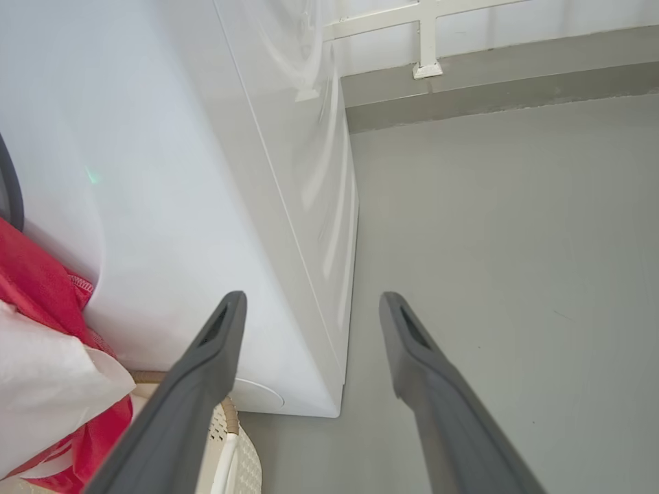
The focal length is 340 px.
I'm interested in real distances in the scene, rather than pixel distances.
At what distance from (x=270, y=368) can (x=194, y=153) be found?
0.232m

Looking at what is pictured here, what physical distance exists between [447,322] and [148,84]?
467 millimetres

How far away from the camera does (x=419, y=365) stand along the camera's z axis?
7.5 cm

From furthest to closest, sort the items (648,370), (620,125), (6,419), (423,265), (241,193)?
(620,125)
(423,265)
(648,370)
(6,419)
(241,193)

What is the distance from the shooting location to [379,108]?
88.8 centimetres

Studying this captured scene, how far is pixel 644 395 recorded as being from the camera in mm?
381

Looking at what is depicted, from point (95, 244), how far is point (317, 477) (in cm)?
34.4

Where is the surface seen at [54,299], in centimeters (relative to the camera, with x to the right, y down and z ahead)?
(-22.2, 4.3, 25.1)

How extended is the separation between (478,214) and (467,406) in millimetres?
620

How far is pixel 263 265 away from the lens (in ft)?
0.703

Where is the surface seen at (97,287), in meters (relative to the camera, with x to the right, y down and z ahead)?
(-0.185, 0.032, 0.252)

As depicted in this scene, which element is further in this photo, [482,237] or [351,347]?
[482,237]

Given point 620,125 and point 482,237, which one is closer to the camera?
point 482,237

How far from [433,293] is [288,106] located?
1.237ft

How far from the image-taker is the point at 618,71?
0.775m

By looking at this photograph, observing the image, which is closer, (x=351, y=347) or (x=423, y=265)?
(x=351, y=347)

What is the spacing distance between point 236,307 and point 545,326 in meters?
0.489

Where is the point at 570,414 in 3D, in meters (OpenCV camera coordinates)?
(0.265, 0.185, 0.383)

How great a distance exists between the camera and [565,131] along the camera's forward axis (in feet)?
2.447

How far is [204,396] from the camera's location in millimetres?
70

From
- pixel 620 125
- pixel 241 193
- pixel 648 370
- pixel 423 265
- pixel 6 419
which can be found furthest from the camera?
pixel 620 125

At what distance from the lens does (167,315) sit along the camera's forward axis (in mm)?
270

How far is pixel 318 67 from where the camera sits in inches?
14.79
